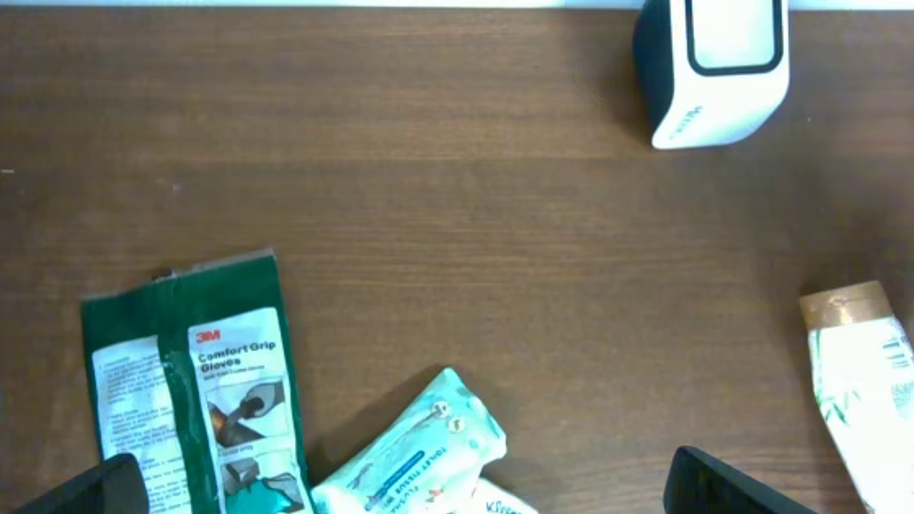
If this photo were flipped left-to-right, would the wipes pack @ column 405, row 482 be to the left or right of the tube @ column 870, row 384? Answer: right
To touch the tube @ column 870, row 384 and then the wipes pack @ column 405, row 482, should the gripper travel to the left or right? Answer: left
